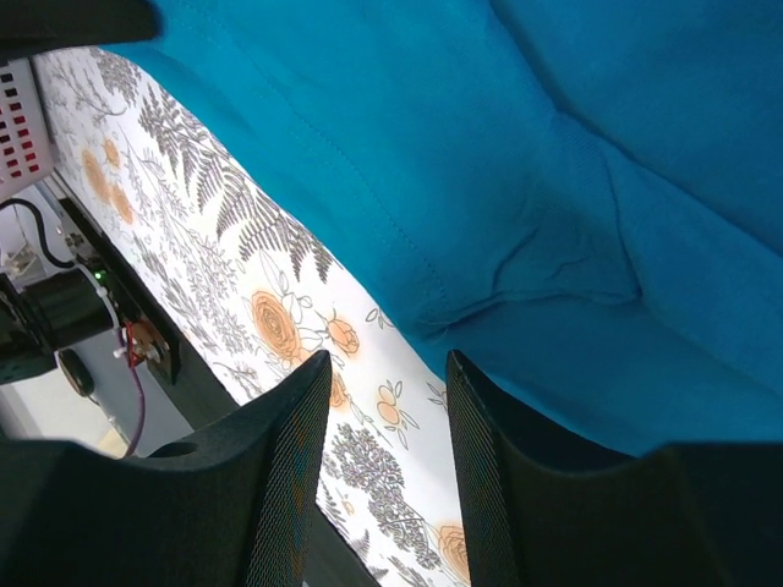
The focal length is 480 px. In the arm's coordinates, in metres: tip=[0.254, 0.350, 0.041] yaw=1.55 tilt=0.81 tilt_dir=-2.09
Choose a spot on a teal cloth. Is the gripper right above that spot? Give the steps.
Teal cloth: pixel (545, 180)
Where the gripper would land: (419, 339)
Error right in the picture ~ 0.036 m
Error up in the picture ~ 0.061 m
Picture right, in the arm's axes = (cos(yaw), sin(yaw)) = (cos(1.55), sin(1.55)) = (0.021, 1.000)
Picture up, in the arm's axes = (-sin(yaw), cos(yaw)) = (-1.000, 0.021)
Move = error right * picture right + error up * picture up = 0.036 * (0.021, 1.000) + 0.061 * (-1.000, 0.021) = (-0.060, 0.037) m
New position = tip + move = (0.254, 0.350) + (-0.060, 0.037) = (0.194, 0.387) m
Distance to move = sqrt((-0.060)**2 + 0.037**2) = 0.070 m
Lined up (within 0.02 m)? 0.070 >= 0.02, so no
